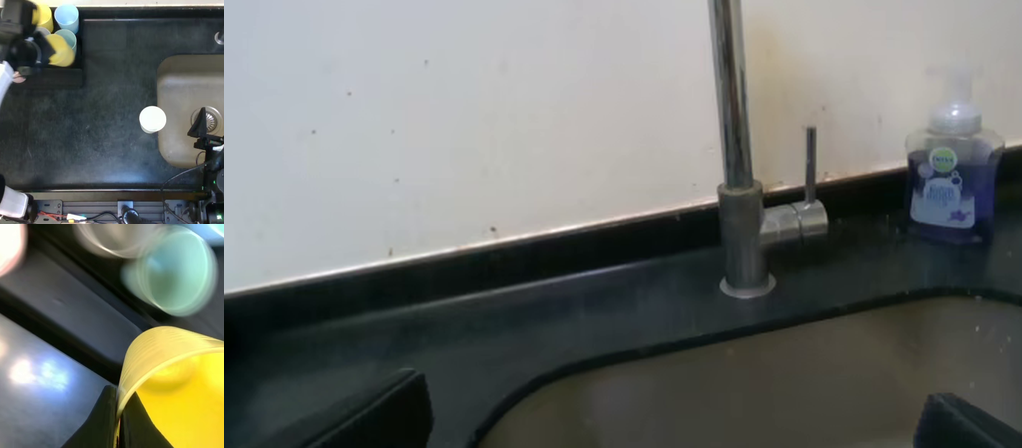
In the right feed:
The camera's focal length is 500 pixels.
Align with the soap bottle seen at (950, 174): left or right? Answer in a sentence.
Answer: From the hand's current position, the soap bottle seen at (950, 174) is to the right.
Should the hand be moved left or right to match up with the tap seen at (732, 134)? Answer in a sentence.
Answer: The lateral correction needed for the tap seen at (732, 134) is to the right.
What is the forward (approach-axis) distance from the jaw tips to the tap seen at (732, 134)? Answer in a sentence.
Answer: The axial distance from the jaws to the tap seen at (732, 134) is 12.5 in.
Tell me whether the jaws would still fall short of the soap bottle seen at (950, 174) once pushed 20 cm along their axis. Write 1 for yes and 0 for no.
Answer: 1
